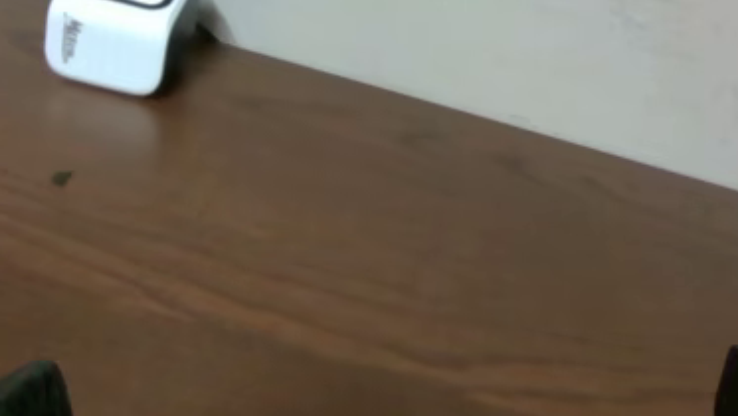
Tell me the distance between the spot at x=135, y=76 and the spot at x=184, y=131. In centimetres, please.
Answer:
5.8 centimetres
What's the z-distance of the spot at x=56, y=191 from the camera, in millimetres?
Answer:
375 millimetres
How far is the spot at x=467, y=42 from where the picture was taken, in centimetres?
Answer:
58.6 centimetres
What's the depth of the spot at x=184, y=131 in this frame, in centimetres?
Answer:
46.4 centimetres
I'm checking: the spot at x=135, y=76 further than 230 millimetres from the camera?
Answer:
Yes
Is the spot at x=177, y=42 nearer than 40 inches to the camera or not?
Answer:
Yes
